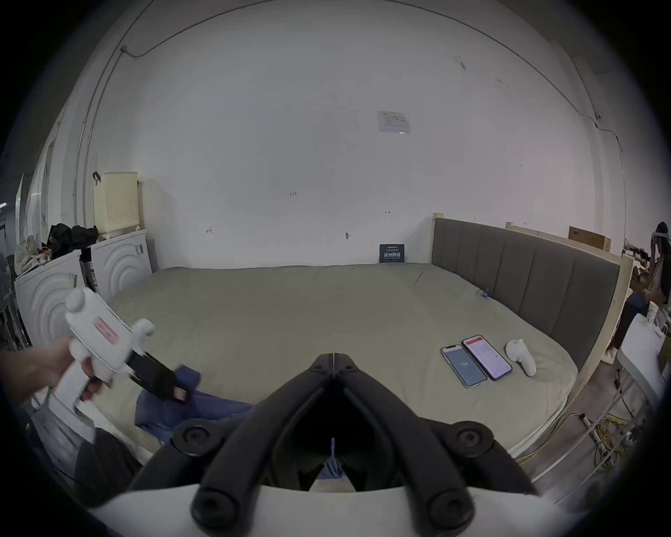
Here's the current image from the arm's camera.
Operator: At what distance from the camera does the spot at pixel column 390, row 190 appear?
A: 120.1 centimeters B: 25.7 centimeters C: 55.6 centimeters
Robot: A
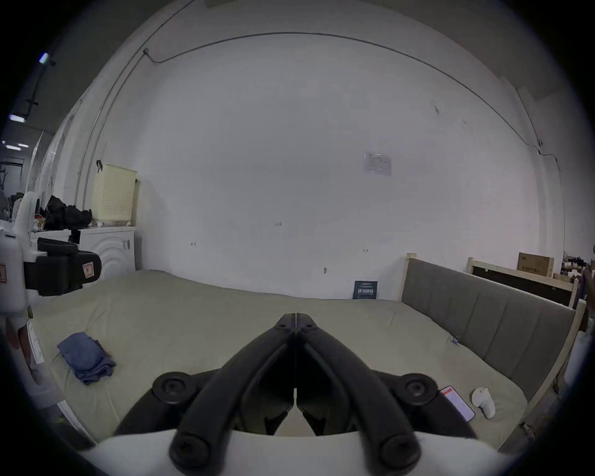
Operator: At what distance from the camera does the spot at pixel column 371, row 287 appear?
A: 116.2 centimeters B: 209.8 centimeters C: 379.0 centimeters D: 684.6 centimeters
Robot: A
